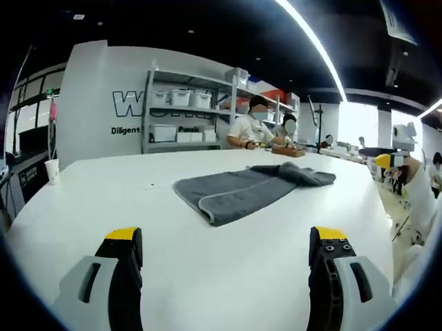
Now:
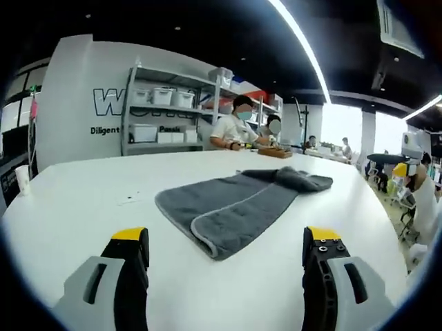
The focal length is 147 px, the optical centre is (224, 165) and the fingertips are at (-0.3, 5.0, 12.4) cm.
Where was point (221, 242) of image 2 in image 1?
[219, 214]
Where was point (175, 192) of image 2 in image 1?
[190, 181]
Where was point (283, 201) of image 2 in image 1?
[279, 191]
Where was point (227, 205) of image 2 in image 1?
[230, 191]
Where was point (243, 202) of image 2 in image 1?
[244, 190]
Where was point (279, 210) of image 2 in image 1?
[273, 197]
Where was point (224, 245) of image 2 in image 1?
[221, 216]
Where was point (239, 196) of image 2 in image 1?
[242, 185]
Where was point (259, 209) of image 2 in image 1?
[255, 195]
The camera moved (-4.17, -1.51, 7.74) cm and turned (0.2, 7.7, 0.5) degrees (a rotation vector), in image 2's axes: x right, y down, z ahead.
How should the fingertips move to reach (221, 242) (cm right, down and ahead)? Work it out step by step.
Same point in image 1: (219, 214)
Lens distortion: too large to triangulate
Depth ≈ 18.7 cm
Right of the camera ≈ -0.3 cm
Down from the camera ≈ 11.0 cm
Offset = (right, down, depth) - fingertips = (-0.3, 11.0, 18.7) - (-0.3, 5.0, 12.4) = (0.0, 6.0, 6.3) cm
Between the fingers? no
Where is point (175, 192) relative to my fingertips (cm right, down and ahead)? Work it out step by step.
Same point in image 1: (190, 181)
Lens distortion: small
Without the rotation = (190, 181) rotated by (-0.2, -7.7, -0.5) degrees = (169, 183)
Shift in y = 183 - 192 = -9 px, too small to triangulate
Depth ≈ 34.1 cm
Right of the camera ≈ -11.8 cm
Down from the camera ≈ 6.8 cm
Offset = (right, down, depth) - fingertips = (-11.8, 6.8, 34.1) - (-0.3, 5.0, 12.4) = (-11.5, 1.8, 21.7) cm
Between the fingers? no
